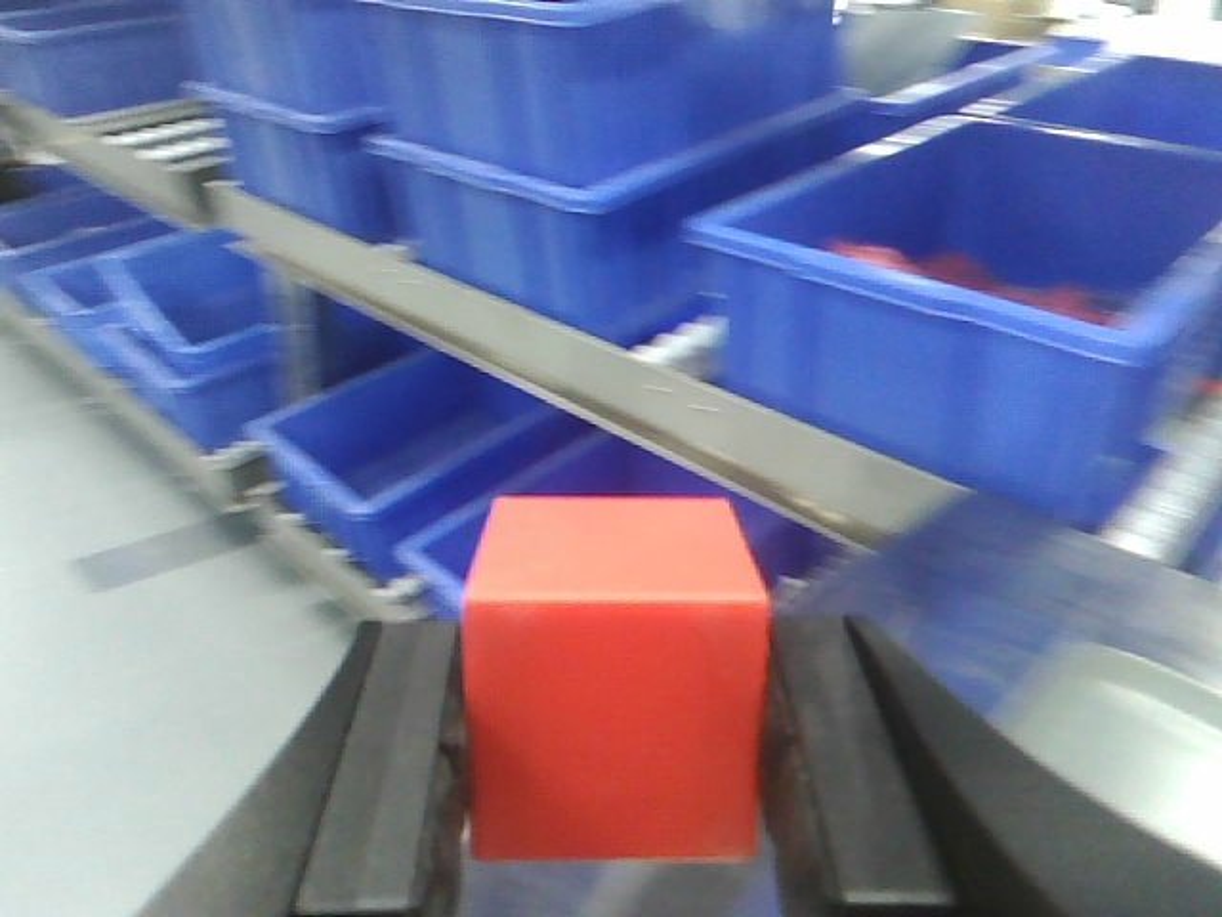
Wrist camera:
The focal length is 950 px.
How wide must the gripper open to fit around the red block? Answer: I'd put it at 3.5 centimeters.
